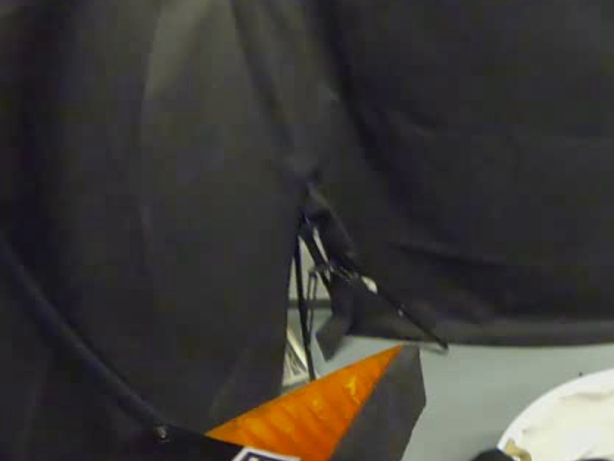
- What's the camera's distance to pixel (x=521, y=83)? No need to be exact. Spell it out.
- sixty-six centimetres
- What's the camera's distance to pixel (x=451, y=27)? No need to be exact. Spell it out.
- sixty-six centimetres
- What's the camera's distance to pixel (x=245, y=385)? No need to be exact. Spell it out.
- eighty-seven centimetres
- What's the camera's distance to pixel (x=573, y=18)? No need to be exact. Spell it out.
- fifty-six centimetres
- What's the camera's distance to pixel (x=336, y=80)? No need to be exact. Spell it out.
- eighty-three centimetres
